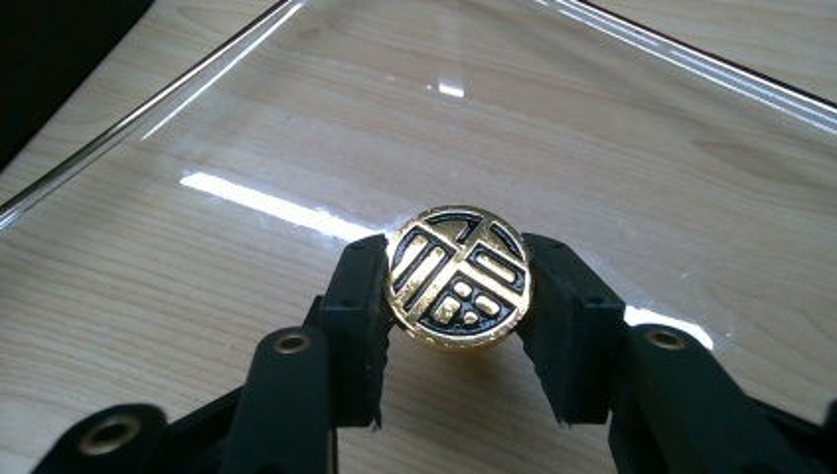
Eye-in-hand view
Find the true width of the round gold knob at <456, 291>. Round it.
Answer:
3 centimeters
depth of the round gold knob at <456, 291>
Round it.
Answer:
8 centimeters
